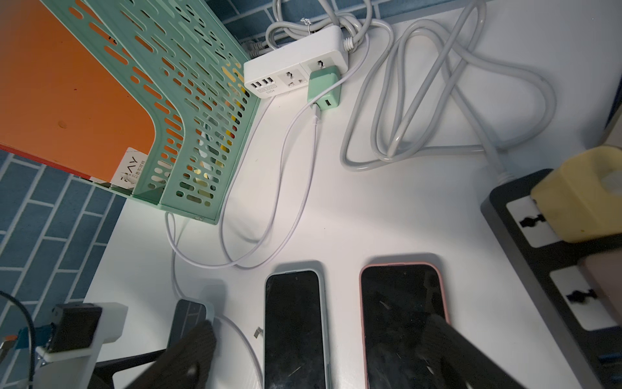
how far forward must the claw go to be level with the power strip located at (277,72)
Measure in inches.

About 12 in.

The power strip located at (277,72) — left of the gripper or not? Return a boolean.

True

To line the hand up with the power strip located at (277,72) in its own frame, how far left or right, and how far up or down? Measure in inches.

Left: 2 in / up: 4 in.

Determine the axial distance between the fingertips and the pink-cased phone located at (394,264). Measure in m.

About 0.10 m.

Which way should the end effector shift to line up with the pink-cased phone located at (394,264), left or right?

Right.

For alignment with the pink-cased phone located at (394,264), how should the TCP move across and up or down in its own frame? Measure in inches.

Right: 3 in / down: 2 in.

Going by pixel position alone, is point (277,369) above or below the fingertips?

Below.

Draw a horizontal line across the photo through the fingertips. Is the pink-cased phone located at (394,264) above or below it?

Above.

